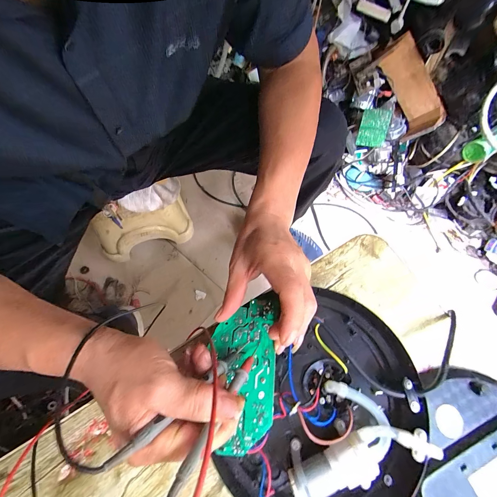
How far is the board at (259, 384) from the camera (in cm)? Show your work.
Endpoints: (250, 300), (241, 457)
Real size: about 16.4 cm
Size in the image = sqrt((250 - 241)^2 + (457 - 300)^2) = 157 px
Focal length: about 250 px
Depth = focal length * real size / size in the image = 250 * 16.4 / 157 = 26.1 cm
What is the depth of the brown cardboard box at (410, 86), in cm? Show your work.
Endpoints: (393, 41), (427, 133)
Real size: about 32.5 cm
Size in the image = sqrt((427 - 393)^2 + (133 - 41)^2) = 98 px
Depth = focal length * real size / size in the image = 250 * 32.5 / 98 = 82.9 cm
